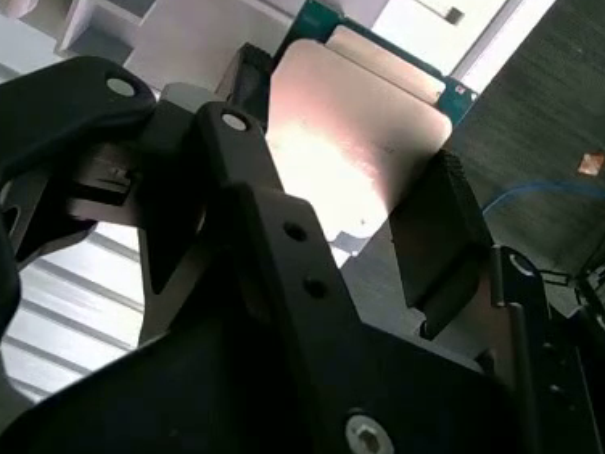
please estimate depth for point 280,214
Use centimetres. 9 centimetres.
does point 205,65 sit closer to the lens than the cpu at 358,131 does No.
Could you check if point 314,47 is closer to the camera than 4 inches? No.
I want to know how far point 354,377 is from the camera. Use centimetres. 7 centimetres.
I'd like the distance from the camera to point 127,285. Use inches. 17 inches.
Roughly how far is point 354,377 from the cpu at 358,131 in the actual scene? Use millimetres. 86 millimetres.
